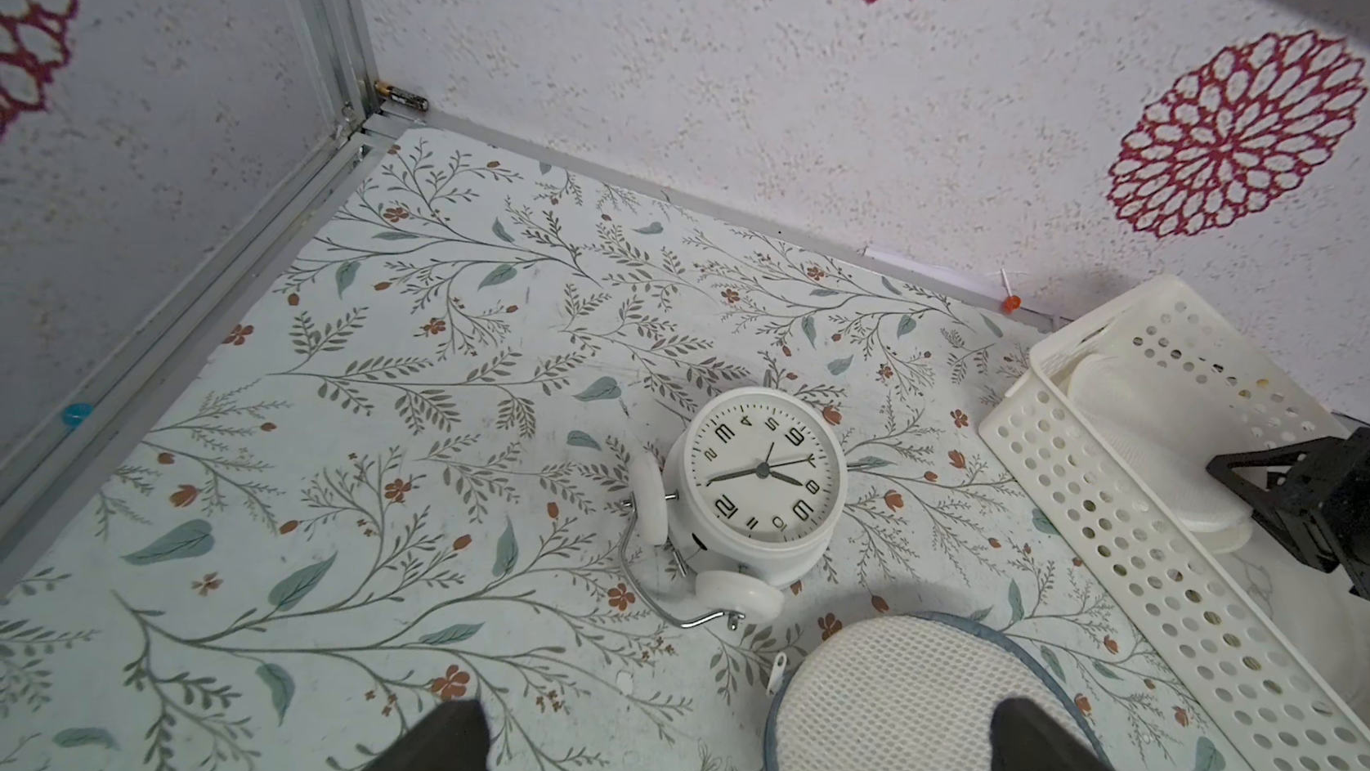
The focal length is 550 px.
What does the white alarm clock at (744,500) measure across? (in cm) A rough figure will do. 12 cm
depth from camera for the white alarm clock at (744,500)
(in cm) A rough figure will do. 31 cm
